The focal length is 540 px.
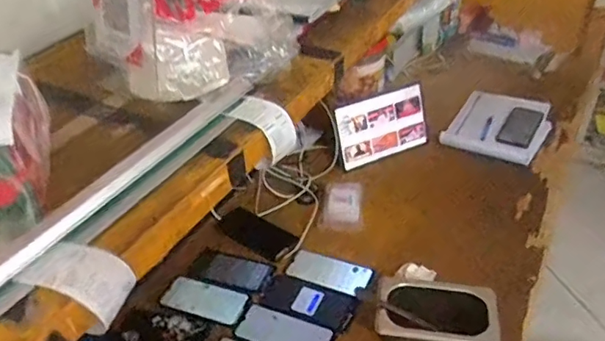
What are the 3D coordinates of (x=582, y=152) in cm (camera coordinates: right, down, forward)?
(125.8, -8.1, 241.5)

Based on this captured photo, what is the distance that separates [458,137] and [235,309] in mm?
730

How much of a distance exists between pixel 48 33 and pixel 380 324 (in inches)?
28.46

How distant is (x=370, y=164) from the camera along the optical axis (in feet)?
4.264

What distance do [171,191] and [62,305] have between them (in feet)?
0.537

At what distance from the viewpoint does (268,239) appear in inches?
43.09

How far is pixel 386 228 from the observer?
1.126 metres

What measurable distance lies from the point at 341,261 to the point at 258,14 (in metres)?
0.484

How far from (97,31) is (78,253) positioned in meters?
0.359

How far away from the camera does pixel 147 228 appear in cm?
57.5

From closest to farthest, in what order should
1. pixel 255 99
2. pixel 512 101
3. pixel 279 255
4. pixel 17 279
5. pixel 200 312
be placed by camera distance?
pixel 17 279, pixel 255 99, pixel 200 312, pixel 279 255, pixel 512 101

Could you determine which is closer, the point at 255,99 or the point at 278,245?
the point at 255,99

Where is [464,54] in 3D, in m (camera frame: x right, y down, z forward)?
(0.499, -0.359, 1.658)

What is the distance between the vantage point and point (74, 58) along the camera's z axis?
2.621 feet

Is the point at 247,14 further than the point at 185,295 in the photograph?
No

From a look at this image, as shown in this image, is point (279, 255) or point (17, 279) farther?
point (279, 255)

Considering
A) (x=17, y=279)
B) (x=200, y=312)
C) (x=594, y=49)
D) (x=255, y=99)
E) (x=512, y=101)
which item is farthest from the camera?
(x=594, y=49)

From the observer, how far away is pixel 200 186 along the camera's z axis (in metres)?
0.622

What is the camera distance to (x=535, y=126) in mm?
1380

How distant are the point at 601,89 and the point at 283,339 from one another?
2.151m

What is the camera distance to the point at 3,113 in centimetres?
52.1

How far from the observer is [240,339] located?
0.908 metres

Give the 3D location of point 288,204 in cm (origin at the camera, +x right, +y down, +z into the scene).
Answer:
(-3.2, 7.6, 119.3)
